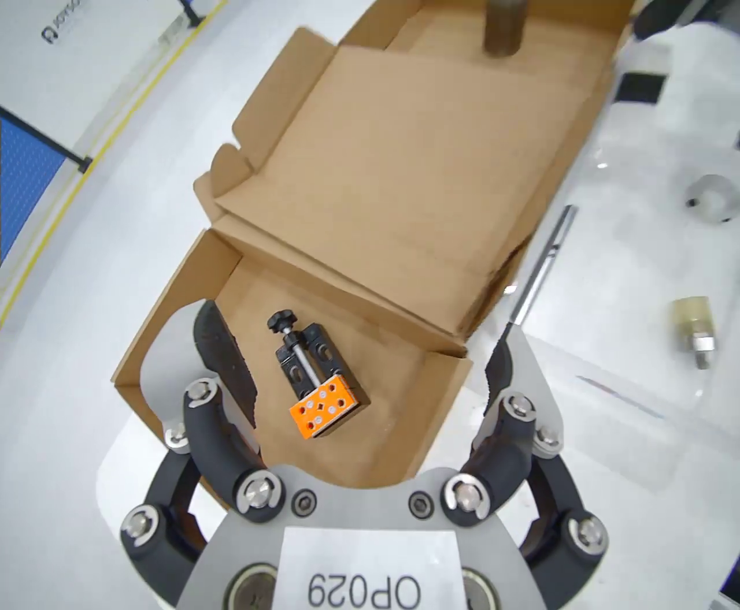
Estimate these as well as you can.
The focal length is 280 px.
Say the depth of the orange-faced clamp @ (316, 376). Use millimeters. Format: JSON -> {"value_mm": 276}
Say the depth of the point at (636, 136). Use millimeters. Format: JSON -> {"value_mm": 276}
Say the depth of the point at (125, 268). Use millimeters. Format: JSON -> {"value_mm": 1450}
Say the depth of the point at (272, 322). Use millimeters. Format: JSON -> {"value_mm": 295}
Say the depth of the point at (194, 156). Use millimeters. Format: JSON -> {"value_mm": 1524}
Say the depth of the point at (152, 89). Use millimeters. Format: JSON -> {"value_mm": 1851}
